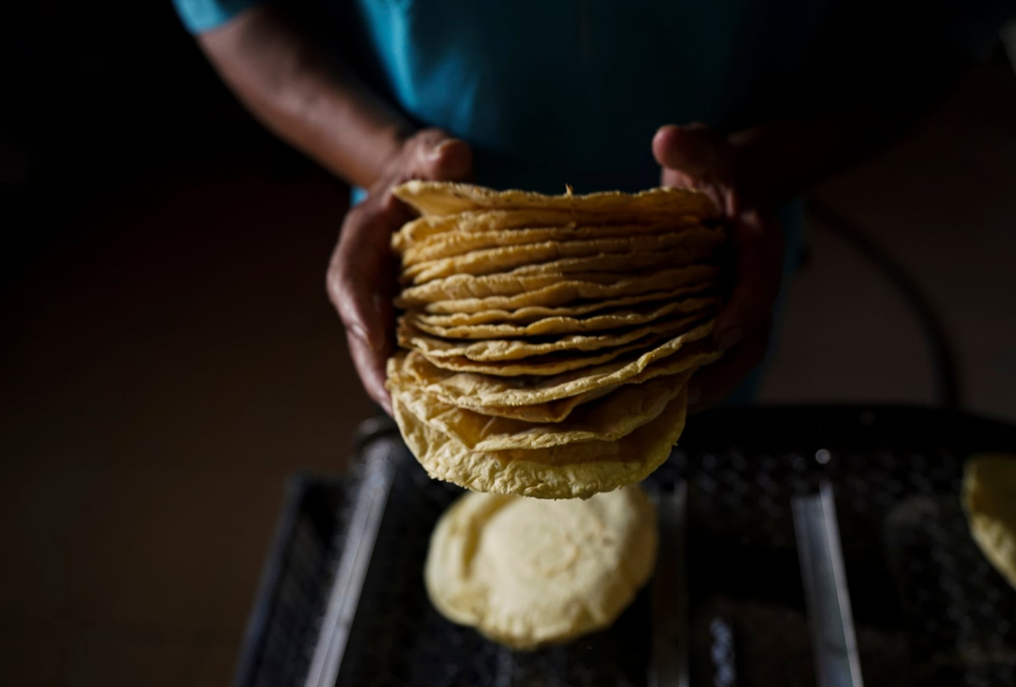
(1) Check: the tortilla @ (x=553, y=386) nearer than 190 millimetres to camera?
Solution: no
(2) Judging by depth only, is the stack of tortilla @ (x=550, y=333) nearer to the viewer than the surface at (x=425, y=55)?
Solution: yes
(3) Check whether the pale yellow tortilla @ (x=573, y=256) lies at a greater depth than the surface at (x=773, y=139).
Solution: no
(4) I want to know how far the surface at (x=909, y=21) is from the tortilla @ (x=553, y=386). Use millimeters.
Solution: 403
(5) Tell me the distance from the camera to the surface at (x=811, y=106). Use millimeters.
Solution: 671
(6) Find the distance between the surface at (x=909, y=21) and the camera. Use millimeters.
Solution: 677
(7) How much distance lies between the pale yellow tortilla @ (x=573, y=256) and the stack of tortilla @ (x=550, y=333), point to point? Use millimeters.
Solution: 37
